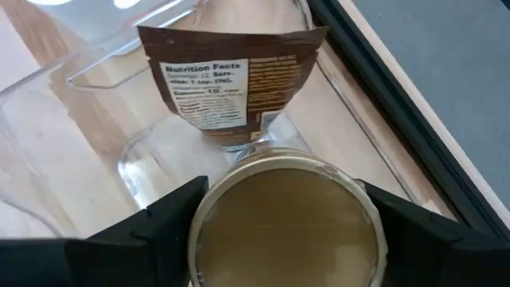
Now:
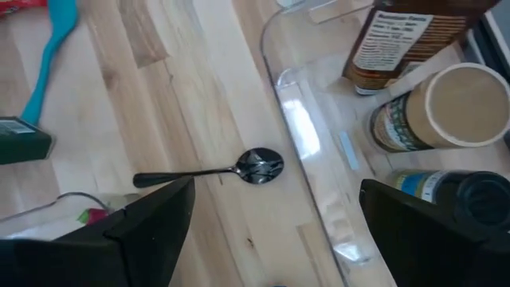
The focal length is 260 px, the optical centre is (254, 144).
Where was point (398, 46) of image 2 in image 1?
[229, 100]
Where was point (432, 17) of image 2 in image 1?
[246, 61]
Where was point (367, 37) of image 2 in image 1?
[176, 97]
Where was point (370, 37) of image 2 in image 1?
[178, 95]
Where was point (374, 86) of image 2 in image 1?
[237, 142]
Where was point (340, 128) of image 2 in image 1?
hidden
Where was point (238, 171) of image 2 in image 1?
out of view
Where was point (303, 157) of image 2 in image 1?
hidden
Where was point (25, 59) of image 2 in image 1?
out of view
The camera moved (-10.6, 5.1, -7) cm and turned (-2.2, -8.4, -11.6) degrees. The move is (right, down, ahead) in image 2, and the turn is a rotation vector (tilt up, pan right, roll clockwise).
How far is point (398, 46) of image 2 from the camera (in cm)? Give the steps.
Match in image 1: (229, 100)
Lens distortion: small
Corrected for the turn = (229, 100) rotated by (2.2, 8.4, 11.6) degrees = (277, 89)
Disparity in x = 277 − 398 = -121 px
Pixels from centre = 277 − 254 = 23 px
Depth = (focal length × move right − pixels from centre × move ahead) / disparity = (260 × (-10.6) − 23 × (-7)) / (-121) = (-2756 − (-161)) / (-121) = -2595 / (-121) = 21.4 cm
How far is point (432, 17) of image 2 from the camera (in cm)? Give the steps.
Match in image 1: (246, 61)
Lens distortion: small
Corrected for the turn = (246, 61) rotated by (2.2, 8.4, 11.6) degrees = (303, 53)
Disparity in x = 303 − 432 = -129 px
Pixels from centre = 303 − 254 = 49 px
Depth = (focal length × move right − pixels from centre × move ahead) / disparity = (260 × (-10.6) − 49 × (-7)) / (-129) = (-2756 − (-343)) / (-129) = -2413 / (-129) = 18.7 cm
